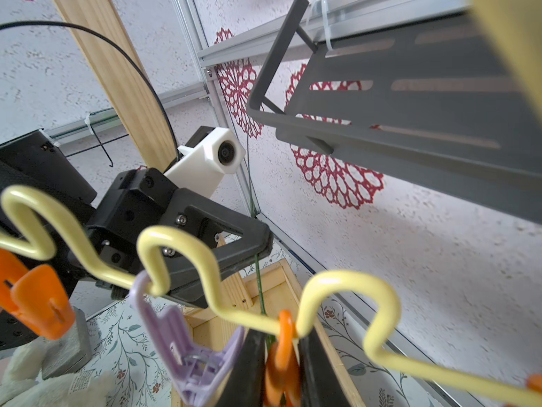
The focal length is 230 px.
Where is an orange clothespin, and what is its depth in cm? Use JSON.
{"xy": [281, 381], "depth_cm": 7.4}
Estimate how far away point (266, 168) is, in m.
0.58
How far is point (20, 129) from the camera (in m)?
0.45
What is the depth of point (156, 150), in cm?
28.8
